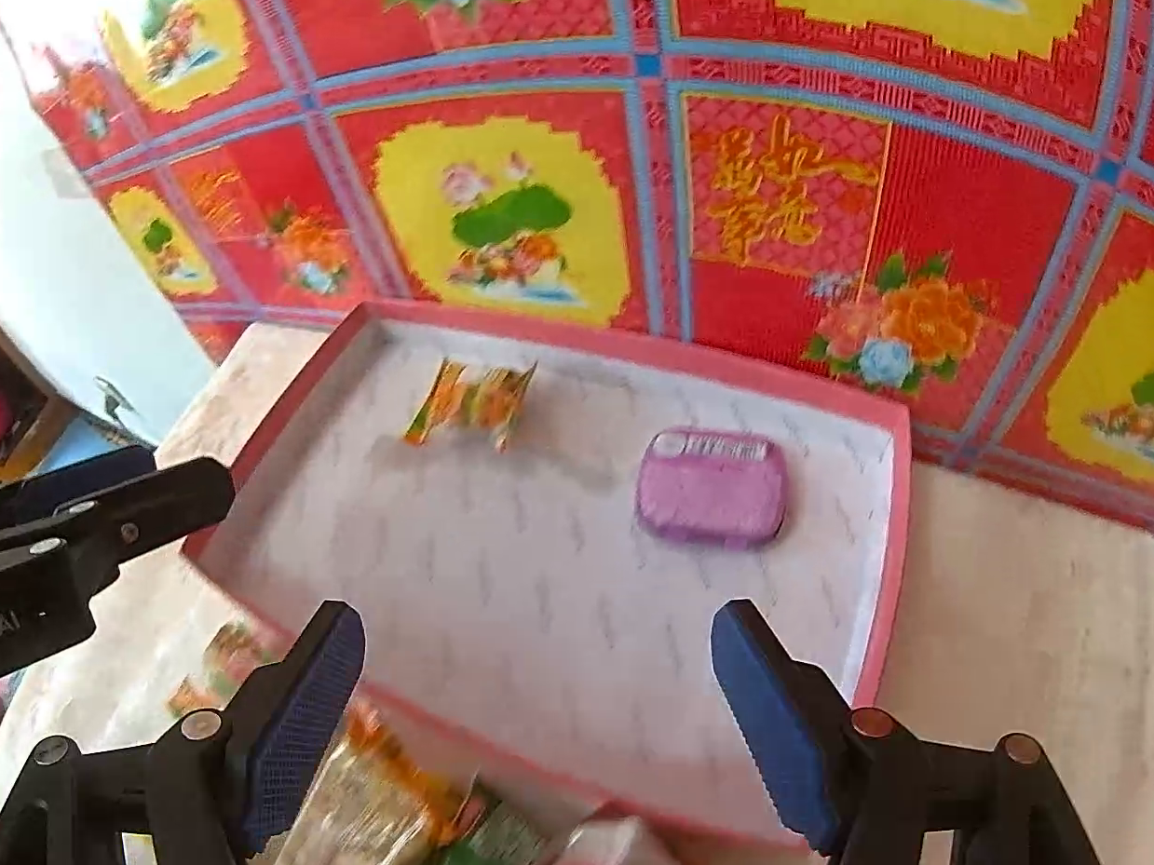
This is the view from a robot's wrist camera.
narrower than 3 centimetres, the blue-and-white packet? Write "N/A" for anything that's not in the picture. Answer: N/A
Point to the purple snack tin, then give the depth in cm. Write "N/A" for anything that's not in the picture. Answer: 712,489, 20.9 centimetres
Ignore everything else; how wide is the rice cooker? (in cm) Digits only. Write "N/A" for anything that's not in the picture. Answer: N/A
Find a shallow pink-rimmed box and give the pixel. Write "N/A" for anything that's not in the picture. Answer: 899,540
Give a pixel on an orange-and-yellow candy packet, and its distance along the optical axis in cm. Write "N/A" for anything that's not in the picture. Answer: 470,400, 25.3 centimetres
